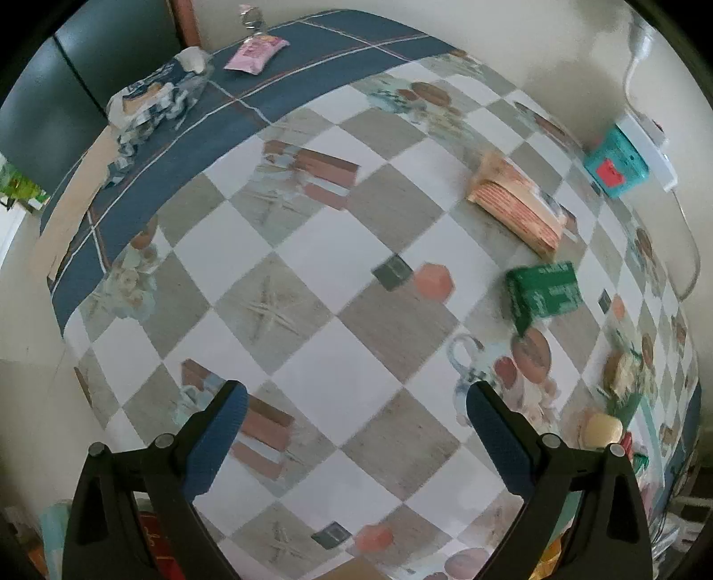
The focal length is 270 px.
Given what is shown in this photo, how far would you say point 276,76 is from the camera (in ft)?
0.797

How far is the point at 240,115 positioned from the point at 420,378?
311 mm

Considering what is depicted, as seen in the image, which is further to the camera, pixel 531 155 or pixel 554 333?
pixel 531 155

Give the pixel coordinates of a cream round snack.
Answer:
[602,428]

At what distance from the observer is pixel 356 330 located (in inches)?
7.44

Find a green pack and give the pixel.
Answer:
(544, 292)

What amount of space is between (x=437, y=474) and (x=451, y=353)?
0.093m

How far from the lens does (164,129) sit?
219 mm

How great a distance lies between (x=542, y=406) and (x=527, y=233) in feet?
0.496

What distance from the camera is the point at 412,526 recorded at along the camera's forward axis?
160 mm

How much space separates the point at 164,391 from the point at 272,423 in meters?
0.093

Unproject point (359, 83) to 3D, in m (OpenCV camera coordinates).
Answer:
(0.005, -0.263, 0.244)

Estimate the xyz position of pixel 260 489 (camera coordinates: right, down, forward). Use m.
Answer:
(-0.069, 0.133, 0.159)

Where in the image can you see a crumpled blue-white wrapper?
(152,101)

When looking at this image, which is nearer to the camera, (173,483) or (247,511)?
(173,483)

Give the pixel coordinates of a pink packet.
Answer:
(256, 47)

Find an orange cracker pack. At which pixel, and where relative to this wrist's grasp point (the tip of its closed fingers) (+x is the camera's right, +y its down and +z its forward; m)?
(517,205), offset (0.137, -0.120, 0.061)

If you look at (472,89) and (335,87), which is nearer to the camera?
(335,87)

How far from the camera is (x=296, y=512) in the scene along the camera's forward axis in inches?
6.17

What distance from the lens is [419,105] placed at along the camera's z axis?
0.241 metres

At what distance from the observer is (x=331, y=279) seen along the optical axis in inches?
7.67

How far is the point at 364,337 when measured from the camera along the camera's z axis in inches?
7.42
